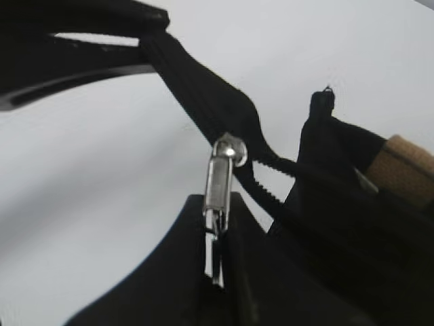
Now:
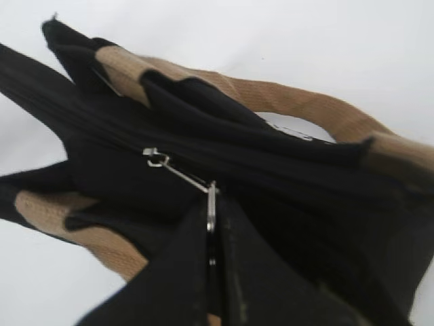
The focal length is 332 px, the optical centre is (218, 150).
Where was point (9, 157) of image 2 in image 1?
[110, 198]
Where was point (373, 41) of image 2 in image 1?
out of view
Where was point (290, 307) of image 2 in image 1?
on the gripper
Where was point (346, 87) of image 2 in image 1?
out of view
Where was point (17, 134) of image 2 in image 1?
[121, 175]
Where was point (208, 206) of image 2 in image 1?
on the gripper
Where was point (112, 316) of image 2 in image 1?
on the gripper
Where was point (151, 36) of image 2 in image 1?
[279, 105]
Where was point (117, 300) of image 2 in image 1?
on the gripper
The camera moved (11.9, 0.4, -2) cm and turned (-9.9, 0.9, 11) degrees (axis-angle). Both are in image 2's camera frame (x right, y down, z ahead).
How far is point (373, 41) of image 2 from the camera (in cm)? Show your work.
Match in image 1: out of view, so can't triangulate
Estimated depth ≈ 30.8 cm
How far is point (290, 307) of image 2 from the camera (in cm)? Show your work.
Match in image 1: it moves with the camera, so can't triangulate
Estimated depth ≈ 5.9 cm
